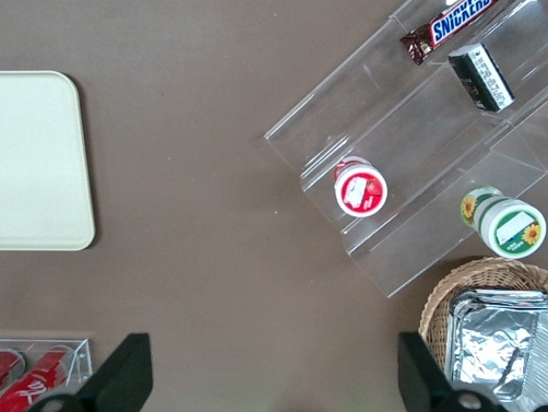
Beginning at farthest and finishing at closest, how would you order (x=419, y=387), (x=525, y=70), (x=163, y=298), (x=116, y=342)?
(x=116, y=342), (x=163, y=298), (x=525, y=70), (x=419, y=387)

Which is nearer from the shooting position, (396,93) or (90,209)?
(396,93)

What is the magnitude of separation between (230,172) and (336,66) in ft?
0.664

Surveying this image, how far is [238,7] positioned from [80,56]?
21.9 centimetres

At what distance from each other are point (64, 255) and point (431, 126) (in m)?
0.559

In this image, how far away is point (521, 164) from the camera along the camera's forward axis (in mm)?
512

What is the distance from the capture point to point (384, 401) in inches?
27.27

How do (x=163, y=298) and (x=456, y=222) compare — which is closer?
(x=456, y=222)

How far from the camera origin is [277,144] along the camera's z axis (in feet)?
1.929

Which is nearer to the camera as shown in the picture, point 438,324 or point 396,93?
point 396,93

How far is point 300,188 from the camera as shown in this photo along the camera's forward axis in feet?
1.981

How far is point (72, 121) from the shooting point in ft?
1.991

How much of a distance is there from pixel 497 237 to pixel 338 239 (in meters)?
0.273

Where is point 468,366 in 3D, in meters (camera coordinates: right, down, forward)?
(0.261, 0.215, 0.577)

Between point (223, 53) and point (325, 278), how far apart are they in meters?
0.346

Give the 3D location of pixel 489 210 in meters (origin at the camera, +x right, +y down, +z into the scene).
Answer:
(0.195, 0.004, 0.380)

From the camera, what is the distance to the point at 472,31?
1.611 ft

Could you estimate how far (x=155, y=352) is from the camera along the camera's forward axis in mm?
732

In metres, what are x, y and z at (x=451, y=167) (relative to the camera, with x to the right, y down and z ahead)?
(0.240, -0.052, 0.570)

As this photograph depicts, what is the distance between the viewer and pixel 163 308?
2.230 feet

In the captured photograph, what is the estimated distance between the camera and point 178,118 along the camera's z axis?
1.943ft

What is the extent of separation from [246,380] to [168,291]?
0.622 ft

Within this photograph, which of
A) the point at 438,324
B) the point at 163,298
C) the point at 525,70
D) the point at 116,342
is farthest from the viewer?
the point at 116,342
